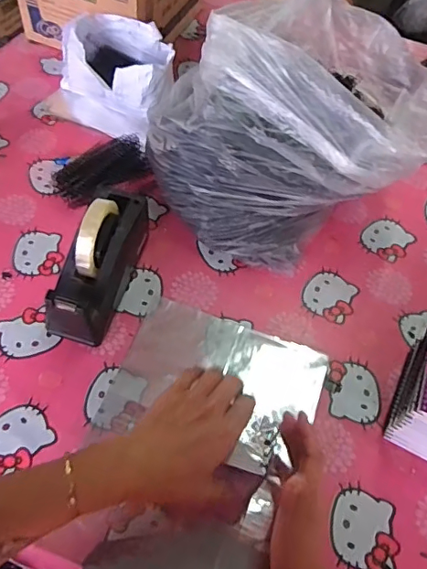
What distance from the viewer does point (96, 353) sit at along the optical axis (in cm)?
70.0

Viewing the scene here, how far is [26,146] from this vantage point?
899 mm

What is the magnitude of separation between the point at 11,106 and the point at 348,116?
0.66 m

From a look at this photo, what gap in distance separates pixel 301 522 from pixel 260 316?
305mm

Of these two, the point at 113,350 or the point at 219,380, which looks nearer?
the point at 219,380

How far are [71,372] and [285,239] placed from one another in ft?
1.17

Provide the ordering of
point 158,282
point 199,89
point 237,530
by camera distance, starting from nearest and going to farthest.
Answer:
point 237,530 < point 199,89 < point 158,282

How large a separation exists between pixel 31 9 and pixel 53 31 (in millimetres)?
58

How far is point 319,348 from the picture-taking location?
0.73 m

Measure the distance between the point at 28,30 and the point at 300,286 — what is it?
813 millimetres

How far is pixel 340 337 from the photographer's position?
2.426ft

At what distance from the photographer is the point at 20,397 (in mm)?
665

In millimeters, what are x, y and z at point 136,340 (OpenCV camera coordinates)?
(-106, 76, 712)

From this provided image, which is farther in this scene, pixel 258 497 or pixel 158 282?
pixel 158 282

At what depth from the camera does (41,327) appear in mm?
714

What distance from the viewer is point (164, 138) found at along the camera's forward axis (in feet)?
2.50

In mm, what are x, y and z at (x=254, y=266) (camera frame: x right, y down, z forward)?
(62, -29, 787)

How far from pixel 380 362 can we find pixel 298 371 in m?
0.12

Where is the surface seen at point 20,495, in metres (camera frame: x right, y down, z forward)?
(-0.154, 0.166, 0.419)

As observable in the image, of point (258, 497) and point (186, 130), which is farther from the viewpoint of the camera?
point (186, 130)

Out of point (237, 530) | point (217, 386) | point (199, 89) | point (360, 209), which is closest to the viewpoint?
point (217, 386)

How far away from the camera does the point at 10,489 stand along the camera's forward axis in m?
0.42

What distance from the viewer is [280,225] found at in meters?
0.76
